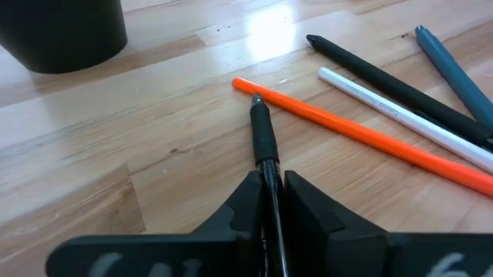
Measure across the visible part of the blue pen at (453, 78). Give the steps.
Physical size ≈ 1.1 cm
Edge pixels: (448, 83), (463, 71)
Size in pixels = √((463 − 448)² + (83 − 71)²) = 19 px
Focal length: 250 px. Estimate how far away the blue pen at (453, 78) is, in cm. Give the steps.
Distance = focal length × physical size / size in pixels = 250 × 1.1 / 19 = 14.5 cm
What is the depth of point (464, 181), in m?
0.10
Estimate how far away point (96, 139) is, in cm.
12.8
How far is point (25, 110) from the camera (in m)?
0.15
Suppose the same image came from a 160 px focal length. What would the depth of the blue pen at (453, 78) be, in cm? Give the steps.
Distance = focal length × physical size / size in pixels = 160 × 1.1 / 19 = 9.3 cm
